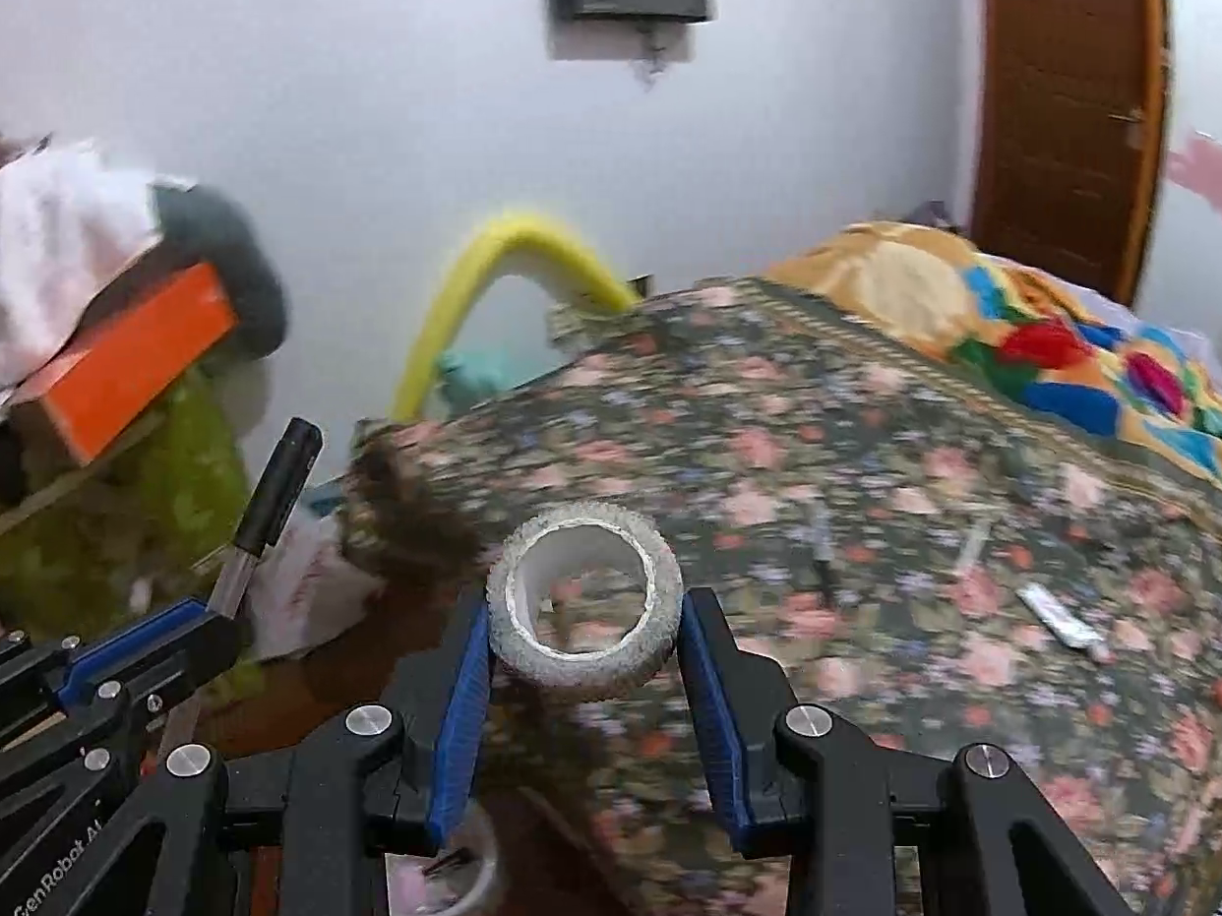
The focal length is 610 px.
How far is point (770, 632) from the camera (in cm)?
43.4
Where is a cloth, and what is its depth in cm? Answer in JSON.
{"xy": [91, 230], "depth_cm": 48.3}
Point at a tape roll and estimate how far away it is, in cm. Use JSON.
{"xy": [567, 541], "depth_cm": 13.2}
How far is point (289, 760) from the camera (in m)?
0.068
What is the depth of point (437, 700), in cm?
8.2
